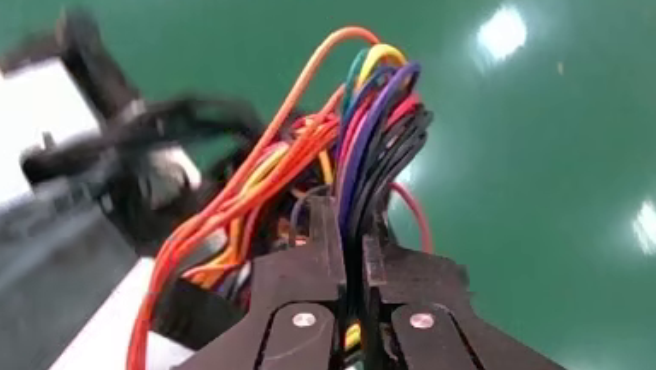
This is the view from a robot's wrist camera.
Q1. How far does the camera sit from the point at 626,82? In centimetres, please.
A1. 262.8 cm from the camera.

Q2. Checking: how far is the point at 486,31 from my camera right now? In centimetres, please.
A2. Around 229.5 cm.

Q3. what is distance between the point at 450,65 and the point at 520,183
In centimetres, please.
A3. Looks like 38.9 cm.

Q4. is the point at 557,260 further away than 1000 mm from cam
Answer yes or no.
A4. yes

